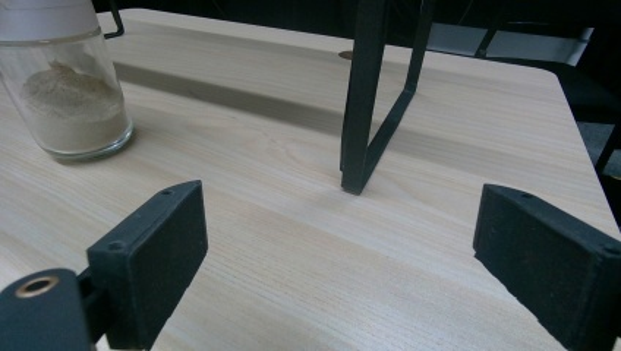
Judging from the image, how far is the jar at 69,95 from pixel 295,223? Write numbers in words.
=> Ten centimetres.
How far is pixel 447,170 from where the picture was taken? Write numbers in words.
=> Fifteen centimetres.
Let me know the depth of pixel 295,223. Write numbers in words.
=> Twelve centimetres.
